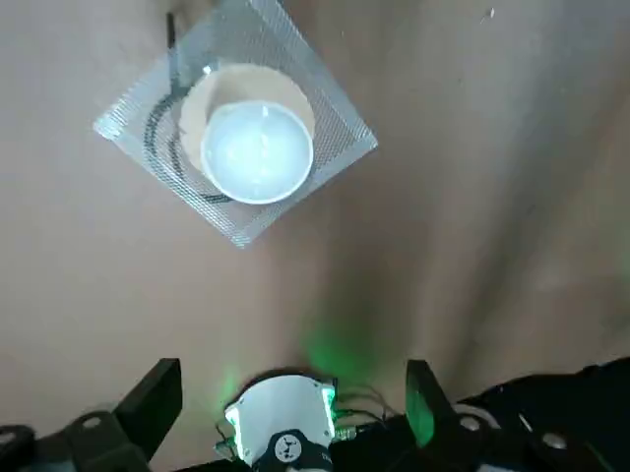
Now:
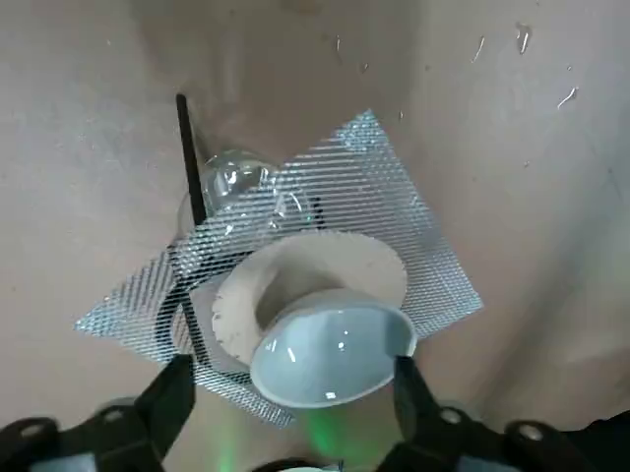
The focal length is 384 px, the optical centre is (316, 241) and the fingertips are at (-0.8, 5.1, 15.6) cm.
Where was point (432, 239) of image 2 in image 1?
[317, 67]
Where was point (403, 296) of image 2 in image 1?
[312, 127]
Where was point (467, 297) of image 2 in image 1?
[362, 133]
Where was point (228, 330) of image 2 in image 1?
[192, 145]
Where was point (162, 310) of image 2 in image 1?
[147, 124]
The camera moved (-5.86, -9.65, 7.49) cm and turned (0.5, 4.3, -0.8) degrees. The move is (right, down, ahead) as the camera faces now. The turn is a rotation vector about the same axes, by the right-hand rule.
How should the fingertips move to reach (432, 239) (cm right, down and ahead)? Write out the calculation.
In image 1: (317, 67)
Lens distortion: small
With the camera's turn undone = (317, 67) rotated by (-0.5, -4.3, 0.8) degrees = (291, 70)
Disparity in y = 70 − 239 = -169 px
Pixels from centre = 70 − 241 = -171 px
Depth = (focal length × move down − pixels from centre × move ahead) / disparity = (384 × (-9.65) − (-171) × 7.49) / (-169) = (-3705.6 − (-1280.79)) / (-169) = -2424.81 / (-169) = 14.3 cm
Right of the camera = (x − centre x) × depth / focal length = (432 − 316) × 14.3 / 384 = 4.3 cm
Down from the camera = (y − centre y) × depth / focal length = (239 − 241) × 14.3 / 384 = -0.1 cm
Offset = (right, down, depth) − fingertips = (4.3, -0.1, 14.3) − (-0.8, 5.1, 15.6) = (5.1, -5.2, -1.3) cm
Between the fingers? no
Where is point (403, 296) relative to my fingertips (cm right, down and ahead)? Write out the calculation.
In image 1: (312, 127)
Lens distortion: small
With the camera's turn undone = (312, 127) rotated by (-0.5, -4.3, 0.8) degrees = (285, 130)
Disparity in y = 130 − 296 = -166 px
Pixels from centre = 130 − 241 = -111 px
Depth = (focal length × move down − pixels from centre × move ahead) / disparity = (384 × (-9.65) − (-111) × 7.49) / (-166) = (-3705.6 − (-831.39)) / (-166) = -2874.21 / (-166) = 17.3 cm
Right of the camera = (x − centre x) × depth / focal length = (403 − 316) × 17.3 / 384 = 3.9 cm
Down from the camera = (y − centre y) × depth / focal length = (296 − 241) × 17.3 / 384 = 2.5 cm
Offset = (right, down, depth) − fingertips = (3.9, 2.5, 17.3) − (-0.8, 5.1, 15.6) = (4.7, -2.6, 1.7) cm
Between the fingers? no
